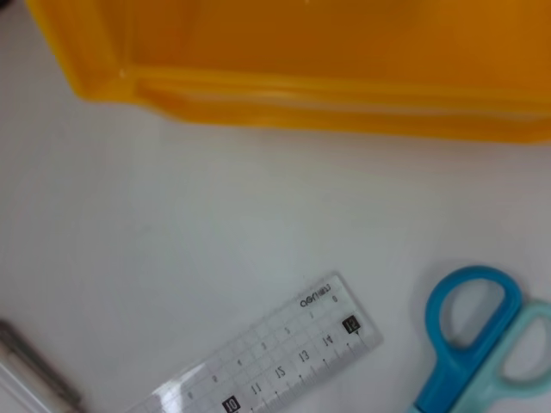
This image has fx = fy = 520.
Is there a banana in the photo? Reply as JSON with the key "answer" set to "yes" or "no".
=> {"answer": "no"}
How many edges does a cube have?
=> 12 edges
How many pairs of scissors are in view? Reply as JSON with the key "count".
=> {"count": 1}
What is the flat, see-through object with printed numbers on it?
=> a clear ruler
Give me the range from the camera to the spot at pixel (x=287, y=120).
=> 15.6 cm.
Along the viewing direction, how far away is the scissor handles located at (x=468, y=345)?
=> 18.4 cm.
